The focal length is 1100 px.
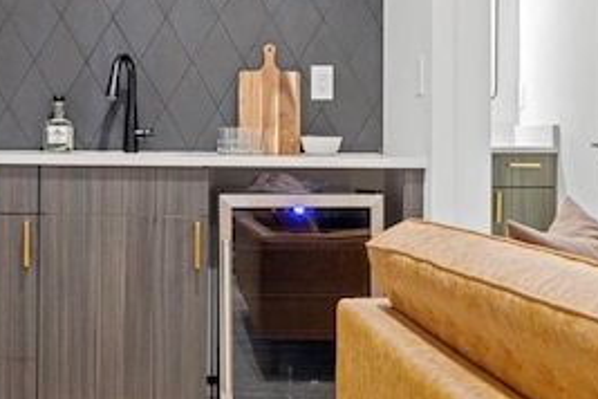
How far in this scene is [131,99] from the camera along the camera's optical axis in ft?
13.0

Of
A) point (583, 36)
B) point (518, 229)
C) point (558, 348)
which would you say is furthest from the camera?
point (583, 36)

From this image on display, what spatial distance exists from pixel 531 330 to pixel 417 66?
7.76 ft

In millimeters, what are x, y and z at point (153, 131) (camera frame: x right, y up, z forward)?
(-539, 253, 4059)

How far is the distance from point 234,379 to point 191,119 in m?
1.02

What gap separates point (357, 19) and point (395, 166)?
822 mm

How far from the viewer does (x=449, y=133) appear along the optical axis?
352 cm

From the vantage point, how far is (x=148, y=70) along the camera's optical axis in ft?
13.3

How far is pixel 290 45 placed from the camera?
411 centimetres

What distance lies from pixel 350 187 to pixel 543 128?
217 centimetres

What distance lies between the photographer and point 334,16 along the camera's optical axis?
4.11m

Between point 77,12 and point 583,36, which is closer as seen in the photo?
point 77,12

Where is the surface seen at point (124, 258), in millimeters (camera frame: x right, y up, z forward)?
(-554, -189, 3479)

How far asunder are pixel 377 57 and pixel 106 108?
1.02m

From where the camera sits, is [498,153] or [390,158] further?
[498,153]

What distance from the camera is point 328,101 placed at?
4.14 meters

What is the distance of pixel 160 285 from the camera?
11.5 feet

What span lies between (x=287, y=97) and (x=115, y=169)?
2.72ft

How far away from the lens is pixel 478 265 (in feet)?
5.32

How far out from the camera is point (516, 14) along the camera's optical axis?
225 inches

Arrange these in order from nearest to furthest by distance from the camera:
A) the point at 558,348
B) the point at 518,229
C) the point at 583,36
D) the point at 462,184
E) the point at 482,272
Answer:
the point at 558,348 < the point at 482,272 < the point at 518,229 < the point at 462,184 < the point at 583,36

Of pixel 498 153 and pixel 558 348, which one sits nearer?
pixel 558 348

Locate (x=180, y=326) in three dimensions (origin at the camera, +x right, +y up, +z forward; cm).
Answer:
(-38, -40, 351)
